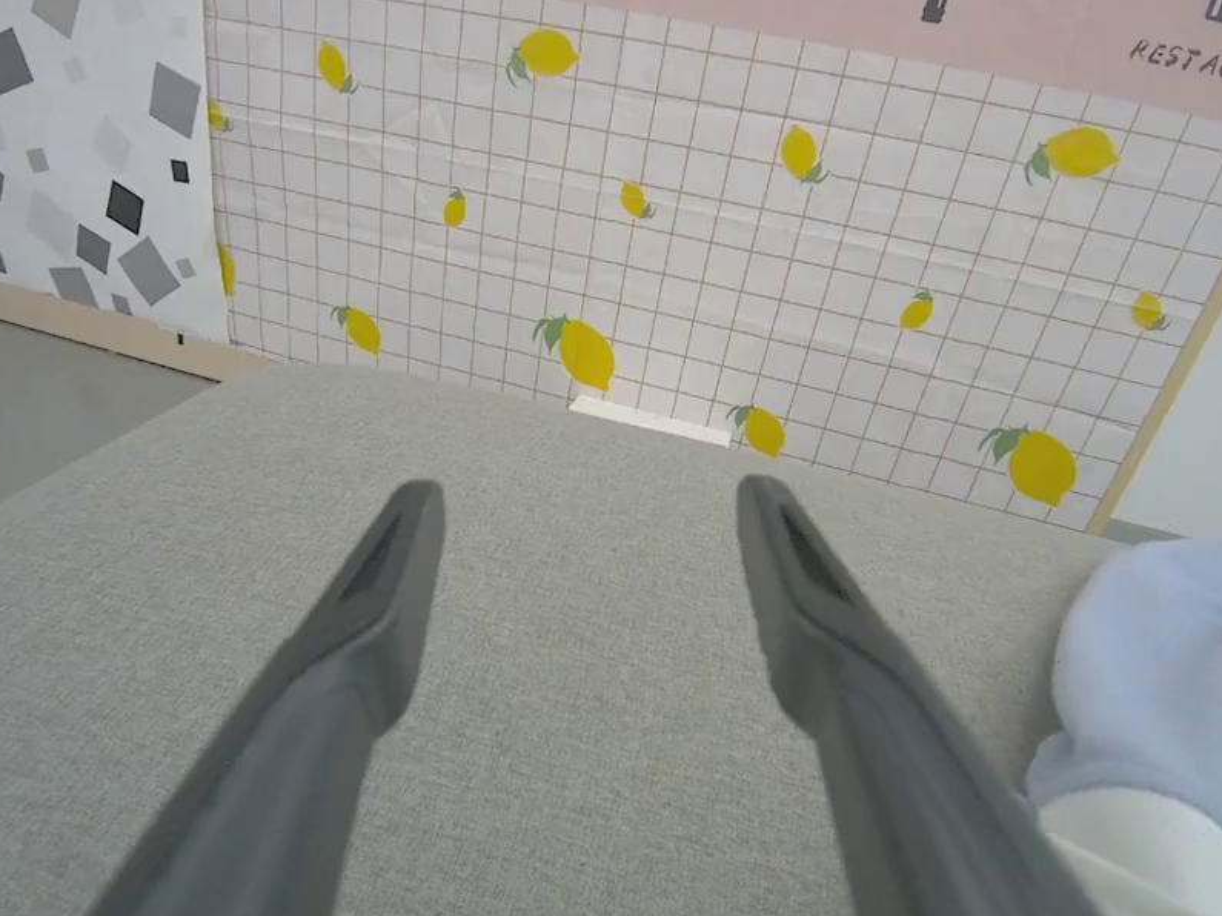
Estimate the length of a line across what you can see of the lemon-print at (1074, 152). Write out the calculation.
Actual size ≈ 8.1 cm
Endpoints: (1034, 154), (1115, 150)
Size in the image = √((1115 - 1034)² + (154 - 150)²) = 81 px
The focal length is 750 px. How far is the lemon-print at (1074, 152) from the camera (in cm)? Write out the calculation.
Depth = focal length × actual size / size in the image = 750 × 8.1 / 81 = 75.0 cm
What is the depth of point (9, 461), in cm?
100.2
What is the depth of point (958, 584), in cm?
37.5
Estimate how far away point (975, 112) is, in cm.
78.8
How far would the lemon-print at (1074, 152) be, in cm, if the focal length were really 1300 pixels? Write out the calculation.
Depth = focal length × actual size / size in the image = 1300 × 8.1 / 81 = 130.0 cm
